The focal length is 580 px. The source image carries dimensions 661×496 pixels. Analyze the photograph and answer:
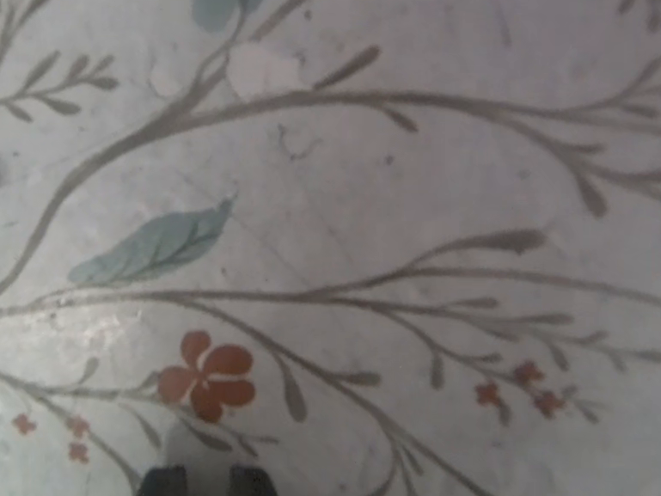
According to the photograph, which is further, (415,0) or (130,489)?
(130,489)

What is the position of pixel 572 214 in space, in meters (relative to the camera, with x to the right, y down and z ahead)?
(0.032, -0.005, 0.089)

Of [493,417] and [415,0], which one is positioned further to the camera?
[493,417]

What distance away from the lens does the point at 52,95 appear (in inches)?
3.07

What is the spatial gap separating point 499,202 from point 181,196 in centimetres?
4.5

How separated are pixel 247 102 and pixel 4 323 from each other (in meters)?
0.054

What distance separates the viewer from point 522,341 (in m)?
0.096

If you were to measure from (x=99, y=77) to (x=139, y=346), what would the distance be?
1.62 inches

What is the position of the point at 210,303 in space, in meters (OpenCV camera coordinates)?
(-0.020, 0.008, 0.091)

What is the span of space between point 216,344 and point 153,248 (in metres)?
0.018

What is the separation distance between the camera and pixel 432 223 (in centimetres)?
8.9

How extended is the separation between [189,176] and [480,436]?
59 millimetres

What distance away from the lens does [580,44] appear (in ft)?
0.268

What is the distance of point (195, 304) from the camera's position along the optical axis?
0.091 meters

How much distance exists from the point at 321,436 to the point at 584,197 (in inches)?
2.03

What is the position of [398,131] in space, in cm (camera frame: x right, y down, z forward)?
(0.9, -1.5, 8.4)

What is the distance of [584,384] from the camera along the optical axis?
99 millimetres

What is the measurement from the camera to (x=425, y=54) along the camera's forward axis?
8.1 cm

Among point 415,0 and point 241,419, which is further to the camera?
point 241,419

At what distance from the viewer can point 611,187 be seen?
0.088 metres

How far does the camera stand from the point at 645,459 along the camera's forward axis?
10.3 cm
